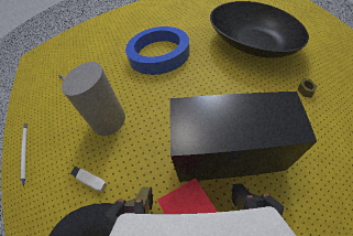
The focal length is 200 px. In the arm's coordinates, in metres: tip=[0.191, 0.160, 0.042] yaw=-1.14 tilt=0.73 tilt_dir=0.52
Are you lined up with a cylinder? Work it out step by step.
Cylinder: at (93, 98)
Going straight down, the gripper lands at: (193, 197)
Offset right in the picture ≈ -0.094 m
Offset up in the picture ≈ 0.084 m
Picture right, in the arm's axes = (cos(yaw), sin(yaw)) = (cos(-1.14), sin(-1.14)) = (0.418, -0.909)
Picture up, in the arm's axes = (-sin(yaw), cos(yaw)) = (0.909, 0.418)
Move = offset right × picture right + offset up × picture up = -0.094 × (0.418, -0.909) + 0.084 × (0.909, 0.418) = (0.037, 0.121) m
New position = tip + move = (0.191, 0.160) + (0.037, 0.121) = (0.228, 0.281) m
Length of the move = √(0.037² + 0.121²) = 0.127 m
Lined up (within 0.02 m)? 0.127 ≥ 0.02, so no
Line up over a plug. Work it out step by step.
Plug: at (89, 179)
Going straight down, the gripper lands at: (193, 197)
Offset right in the picture ≈ -0.115 m
Offset up in the picture ≈ 0.018 m
Picture right, in the arm's axes = (cos(yaw), sin(yaw)) = (cos(-1.14), sin(-1.14)) = (0.418, -0.909)
Picture up, in the arm's axes = (-sin(yaw), cos(yaw)) = (0.909, 0.418)
Move = offset right × picture right + offset up × picture up = -0.115 × (0.418, -0.909) + 0.018 × (0.909, 0.418) = (-0.032, 0.112) m
New position = tip + move = (0.191, 0.160) + (-0.032, 0.112) = (0.159, 0.272) m
Length of the move = √((-0.032)² + 0.112²) = 0.116 m
Lined up before the move (within 0.02 m)? 0.116 ≥ 0.02, so no
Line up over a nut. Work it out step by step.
Nut: at (305, 90)
Going straight down, the gripper lands at: (193, 197)
Offset right in the picture ≈ 0.168 m
Offset up in the picture ≈ 0.125 m
Picture right, in the arm's axes = (cos(yaw), sin(yaw)) = (cos(-1.14), sin(-1.14)) = (0.418, -0.909)
Picture up, in the arm's axes = (-sin(yaw), cos(yaw)) = (0.909, 0.418)
Move = offset right × picture right + offset up × picture up = 0.168 × (0.418, -0.909) + 0.125 × (0.909, 0.418) = (0.184, -0.100) m
New position = tip + move = (0.191, 0.160) + (0.184, -0.100) = (0.375, 0.060) m
Length of the move = √(0.184² + (-0.100)²) = 0.209 m
Lined up before the move (within 0.02 m)? 0.209 ≥ 0.02, so no
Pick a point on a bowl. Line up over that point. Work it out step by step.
Bowl: at (259, 29)
Going straight down, the gripper lands at: (193, 197)
Offset right in the picture ≈ 0.148 m
Offset up in the picture ≈ 0.296 m
Picture right, in the arm's axes = (cos(yaw), sin(yaw)) = (cos(-1.14), sin(-1.14)) = (0.418, -0.909)
Picture up, in the arm's axes = (-sin(yaw), cos(yaw)) = (0.909, 0.418)
Move = offset right × picture right + offset up × picture up = 0.148 × (0.418, -0.909) + 0.296 × (0.909, 0.418) = (0.331, -0.011) m
New position = tip + move = (0.191, 0.160) + (0.331, -0.011) = (0.522, 0.149) m
Length of the move = √(0.331² + (-0.011)²) = 0.331 m
Lined up before the move (within 0.02 m)? 0.331 ≥ 0.02, so no
